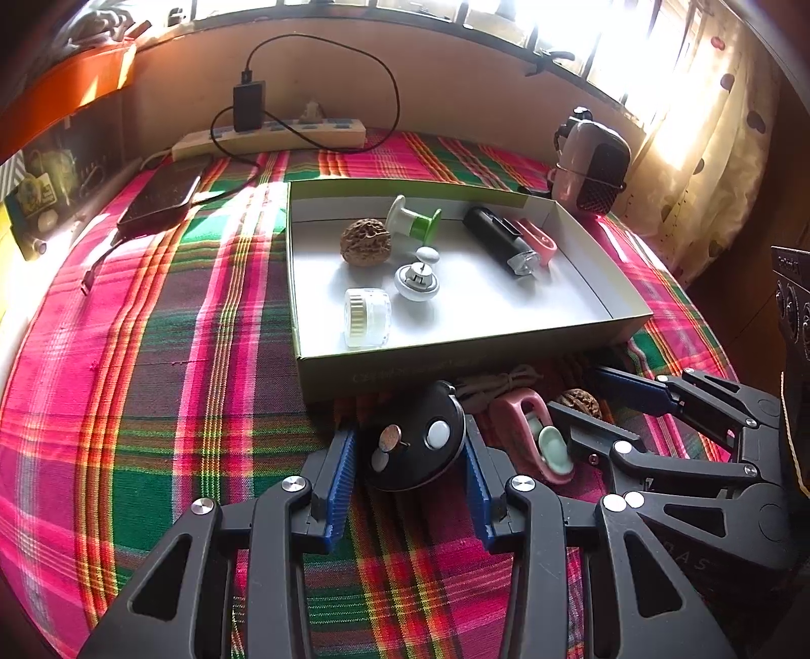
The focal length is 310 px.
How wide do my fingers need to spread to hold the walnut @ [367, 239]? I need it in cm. Around 3.0 cm across.
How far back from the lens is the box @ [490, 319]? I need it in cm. Roughly 18.5 cm.
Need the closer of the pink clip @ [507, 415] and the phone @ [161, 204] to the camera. The pink clip is closer.
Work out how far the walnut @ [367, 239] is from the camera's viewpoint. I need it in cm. 16.9 cm.
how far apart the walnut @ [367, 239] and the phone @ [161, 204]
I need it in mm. Straight line: 195 mm.
